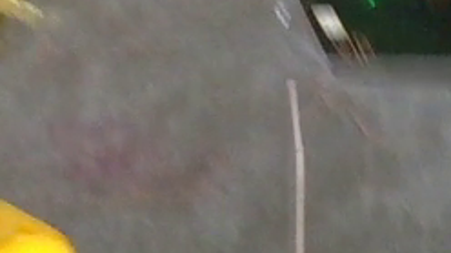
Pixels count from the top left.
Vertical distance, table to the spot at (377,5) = 1.3 in
